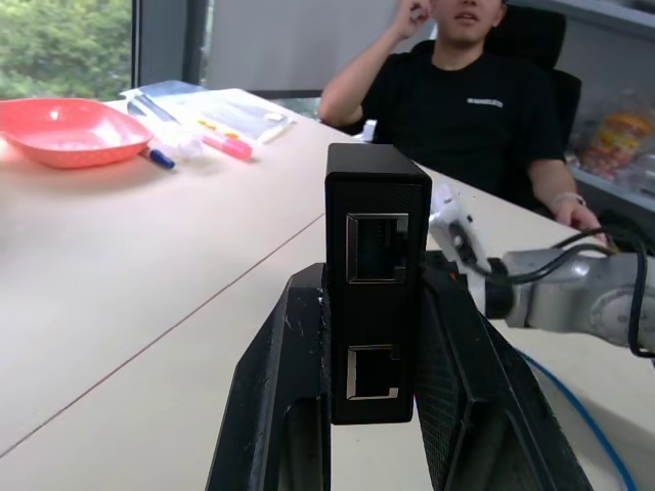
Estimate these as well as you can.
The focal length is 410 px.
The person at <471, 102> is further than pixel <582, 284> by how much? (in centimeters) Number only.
68.2

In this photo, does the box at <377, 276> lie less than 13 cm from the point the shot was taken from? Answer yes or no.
Yes

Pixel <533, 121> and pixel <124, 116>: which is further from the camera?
pixel <533, 121>

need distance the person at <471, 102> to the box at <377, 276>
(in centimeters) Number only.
99.8

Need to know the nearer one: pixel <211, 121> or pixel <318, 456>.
pixel <318, 456>

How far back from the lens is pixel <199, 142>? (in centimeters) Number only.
52.4

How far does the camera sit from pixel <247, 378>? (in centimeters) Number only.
6.3

